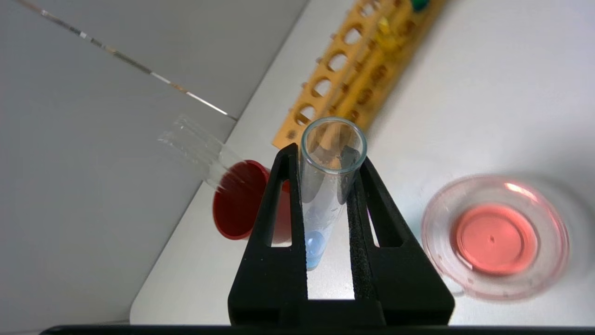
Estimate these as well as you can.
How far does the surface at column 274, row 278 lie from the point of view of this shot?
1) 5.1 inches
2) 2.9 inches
2
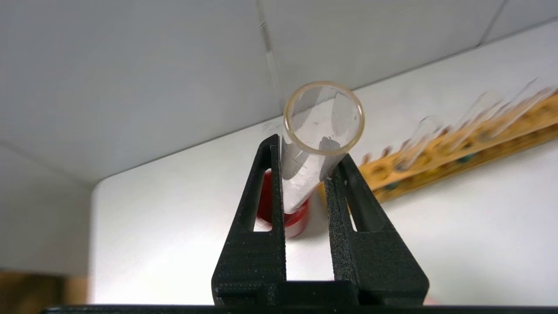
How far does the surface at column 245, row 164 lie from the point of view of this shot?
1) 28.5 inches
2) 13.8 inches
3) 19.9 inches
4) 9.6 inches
3
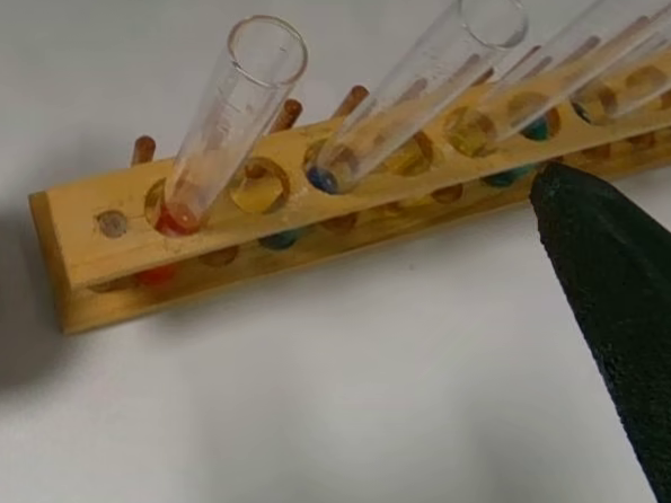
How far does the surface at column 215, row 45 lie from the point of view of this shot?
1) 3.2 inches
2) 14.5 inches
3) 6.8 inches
2
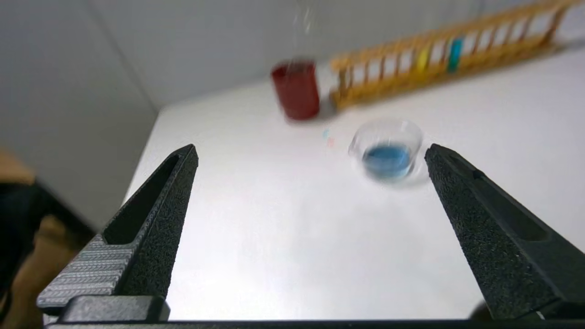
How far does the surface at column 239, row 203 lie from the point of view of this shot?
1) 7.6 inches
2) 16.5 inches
2
